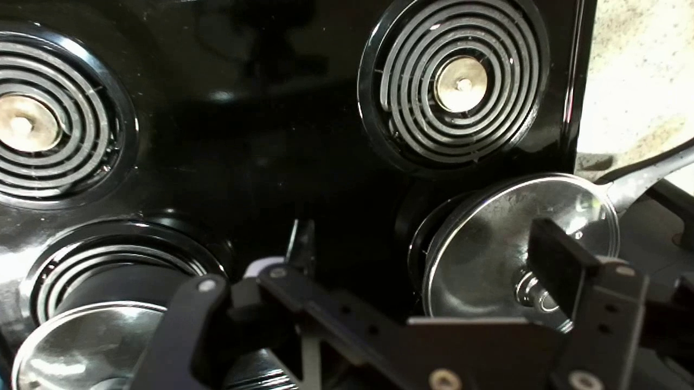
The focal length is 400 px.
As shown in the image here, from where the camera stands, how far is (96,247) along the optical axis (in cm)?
44.3

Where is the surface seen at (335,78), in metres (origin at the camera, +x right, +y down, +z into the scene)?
(-0.015, -0.128, 0.432)

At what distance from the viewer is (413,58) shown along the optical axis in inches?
16.88

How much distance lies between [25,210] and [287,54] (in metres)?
0.32

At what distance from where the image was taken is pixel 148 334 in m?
0.39

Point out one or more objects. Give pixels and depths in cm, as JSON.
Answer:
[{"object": "pot", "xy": [124, 284], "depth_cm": 40.5}]

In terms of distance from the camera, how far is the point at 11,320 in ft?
1.52

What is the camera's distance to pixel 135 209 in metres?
0.45

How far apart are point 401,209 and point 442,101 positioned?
14.5 cm

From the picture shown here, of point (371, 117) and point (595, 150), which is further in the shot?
point (595, 150)

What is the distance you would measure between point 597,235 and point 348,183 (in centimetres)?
34.0

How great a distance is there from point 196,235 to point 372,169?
22.4cm

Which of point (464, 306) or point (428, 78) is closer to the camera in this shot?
point (428, 78)

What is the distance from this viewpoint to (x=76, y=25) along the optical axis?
14.38 inches

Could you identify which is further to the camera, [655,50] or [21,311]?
[655,50]

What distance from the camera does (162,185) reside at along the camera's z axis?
44.0 cm

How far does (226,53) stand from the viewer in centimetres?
40.1

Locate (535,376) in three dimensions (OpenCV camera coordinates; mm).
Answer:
(38, 37, 81)
